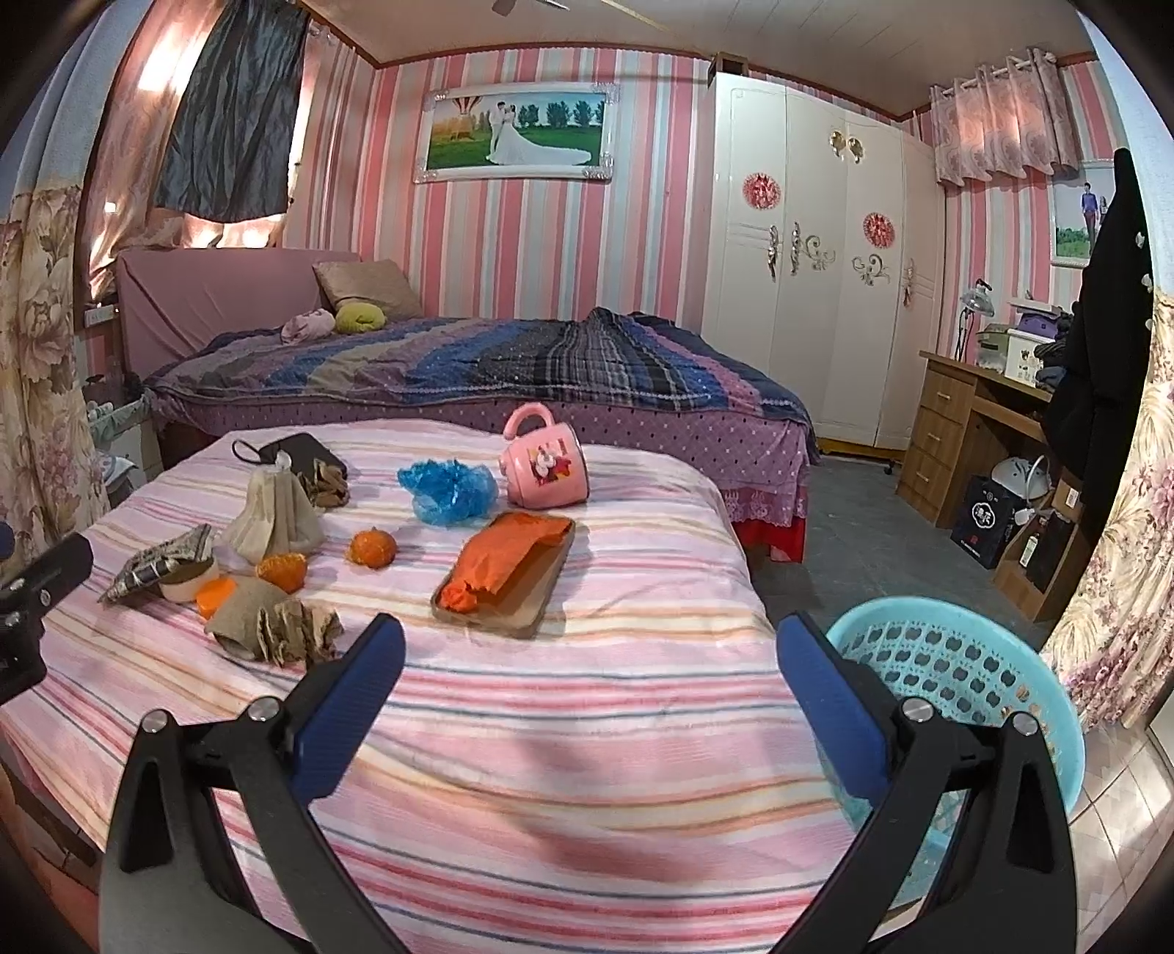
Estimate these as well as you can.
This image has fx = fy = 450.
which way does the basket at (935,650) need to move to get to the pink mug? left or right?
left
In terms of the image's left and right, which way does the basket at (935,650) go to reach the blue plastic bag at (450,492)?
left
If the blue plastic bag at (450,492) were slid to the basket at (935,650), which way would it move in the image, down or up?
down
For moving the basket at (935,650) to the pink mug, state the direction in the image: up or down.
up
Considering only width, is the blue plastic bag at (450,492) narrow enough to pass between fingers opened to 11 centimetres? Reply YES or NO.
YES
